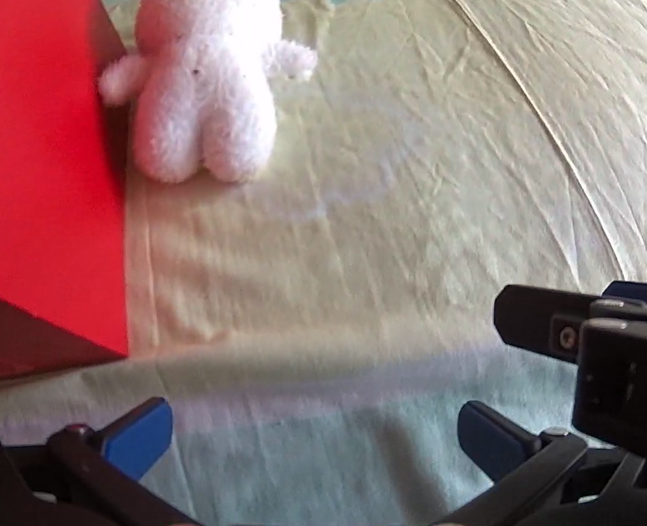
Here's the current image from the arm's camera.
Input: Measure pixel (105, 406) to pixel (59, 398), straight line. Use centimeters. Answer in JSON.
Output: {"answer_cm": 3}
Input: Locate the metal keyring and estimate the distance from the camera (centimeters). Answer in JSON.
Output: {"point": null, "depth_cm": null}
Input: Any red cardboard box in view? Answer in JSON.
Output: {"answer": true}
